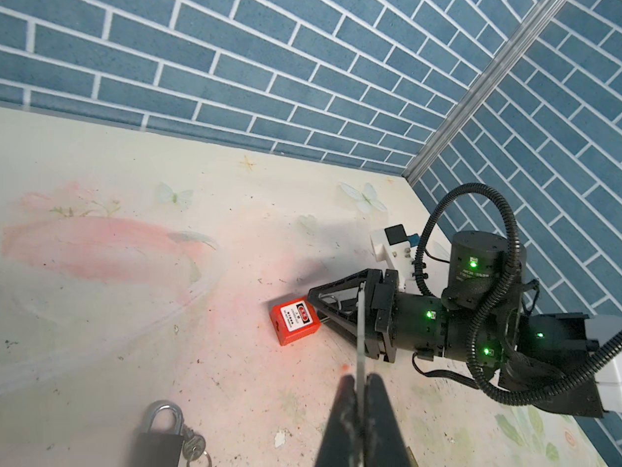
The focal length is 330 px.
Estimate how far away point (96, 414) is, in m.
0.249
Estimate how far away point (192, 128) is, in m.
0.539
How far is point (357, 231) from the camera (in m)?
0.596
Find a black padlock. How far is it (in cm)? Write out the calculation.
Location: (158, 447)
Edge pixels: (141, 432), (183, 443)
Apparent size = sqrt((183 - 141)^2 + (443 - 432)^2) = 43 px
Actual size: about 3.2 cm
Depth = focal length * actual size / apparent size = 330 * 3.2 / 43 = 24.6 cm
